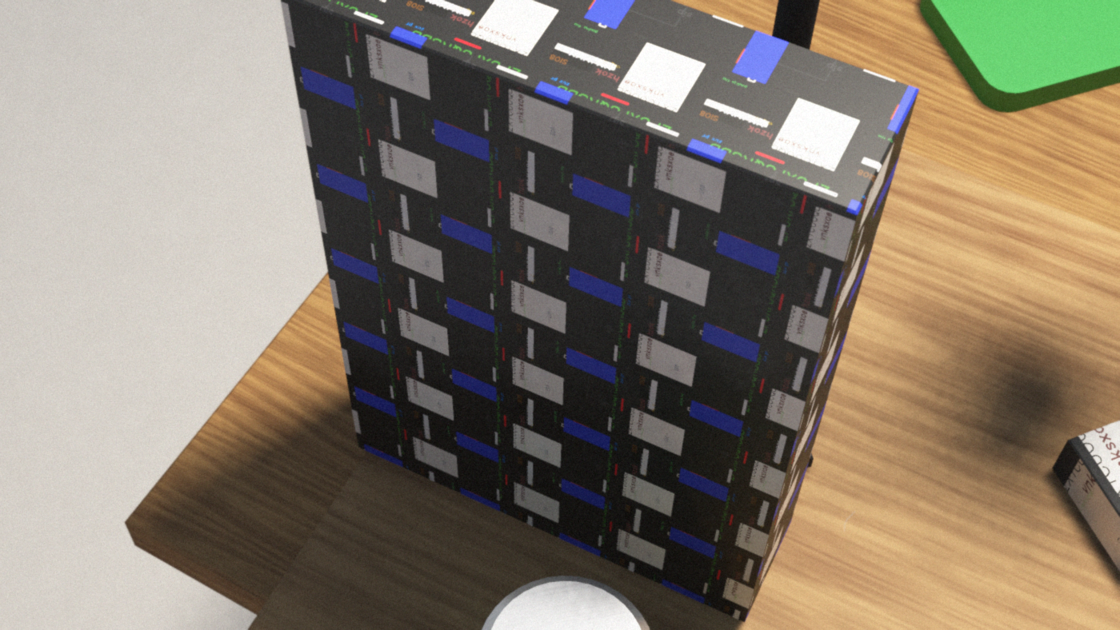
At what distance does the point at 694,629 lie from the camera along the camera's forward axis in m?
0.718

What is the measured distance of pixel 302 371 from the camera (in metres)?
0.794

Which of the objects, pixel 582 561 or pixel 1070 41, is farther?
pixel 1070 41

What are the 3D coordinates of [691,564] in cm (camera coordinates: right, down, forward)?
(5.7, 10.9, 70.0)

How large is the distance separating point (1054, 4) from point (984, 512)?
1.133 feet

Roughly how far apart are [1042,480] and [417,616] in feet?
0.990

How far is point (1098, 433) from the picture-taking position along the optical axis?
74.6cm

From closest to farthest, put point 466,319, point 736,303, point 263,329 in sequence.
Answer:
point 736,303
point 466,319
point 263,329

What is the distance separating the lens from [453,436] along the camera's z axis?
711mm

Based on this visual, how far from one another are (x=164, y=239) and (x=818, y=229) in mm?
1420

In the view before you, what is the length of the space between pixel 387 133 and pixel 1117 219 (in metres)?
0.467

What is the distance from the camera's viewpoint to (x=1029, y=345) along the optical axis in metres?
0.807

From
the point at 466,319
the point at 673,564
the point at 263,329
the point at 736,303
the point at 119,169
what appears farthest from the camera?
the point at 119,169

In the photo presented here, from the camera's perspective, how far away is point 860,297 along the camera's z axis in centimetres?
82.3

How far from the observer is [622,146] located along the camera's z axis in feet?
1.643

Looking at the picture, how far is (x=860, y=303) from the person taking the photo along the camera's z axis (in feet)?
2.692

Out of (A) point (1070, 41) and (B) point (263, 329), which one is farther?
(B) point (263, 329)

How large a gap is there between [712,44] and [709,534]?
0.239 meters

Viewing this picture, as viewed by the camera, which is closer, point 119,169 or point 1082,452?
point 1082,452

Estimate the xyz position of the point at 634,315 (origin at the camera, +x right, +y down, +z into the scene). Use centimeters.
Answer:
(2.7, 0.0, 57.0)

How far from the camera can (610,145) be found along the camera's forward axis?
503 millimetres

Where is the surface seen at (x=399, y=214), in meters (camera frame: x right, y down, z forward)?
(-0.059, -0.037, 0.591)

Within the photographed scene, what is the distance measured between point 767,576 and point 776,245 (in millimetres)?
271
